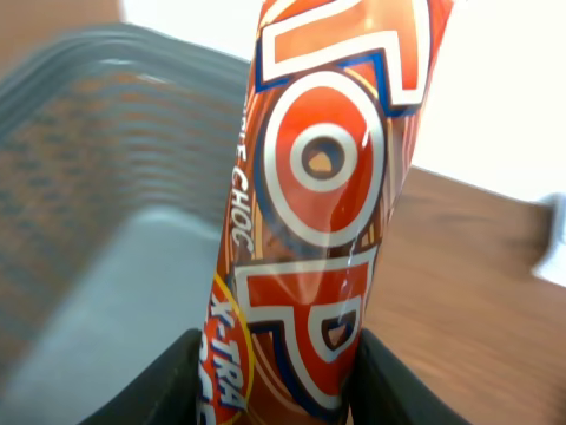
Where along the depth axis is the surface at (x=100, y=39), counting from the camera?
33.5 centimeters.

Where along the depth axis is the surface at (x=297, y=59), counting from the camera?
7.2 centimeters.

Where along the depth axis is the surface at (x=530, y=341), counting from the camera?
52.1 centimeters.

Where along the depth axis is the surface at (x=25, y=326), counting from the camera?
38.4 centimeters.

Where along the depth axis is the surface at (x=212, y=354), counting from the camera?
7.8 centimeters.

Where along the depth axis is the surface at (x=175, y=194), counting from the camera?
49.7 centimeters.

